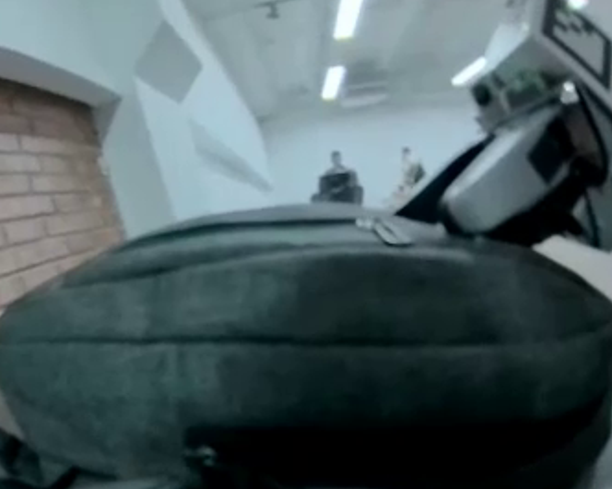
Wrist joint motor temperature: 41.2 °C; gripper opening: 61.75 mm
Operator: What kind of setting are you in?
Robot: An indoor room with white walls
Operator: Determine whether the bag at (x=312, y=333) is positioned at a distance of less than 130mm from the camera. Yes or no?
Robot: yes
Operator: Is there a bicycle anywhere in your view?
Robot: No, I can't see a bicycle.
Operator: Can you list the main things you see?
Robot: A dark bag, a brick wall section, ceiling lights, people in the background, and grey and black equipment
Operator: Who's farther from the camera here, the point at (x=198, y=454) or the point at (x=52, y=309)? Reply in plain English.
Robot: The point at (x=52, y=309) is the farther one.
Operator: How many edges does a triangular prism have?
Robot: Nine edges
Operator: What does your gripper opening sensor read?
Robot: My gripper opening reads 61.75 mm.
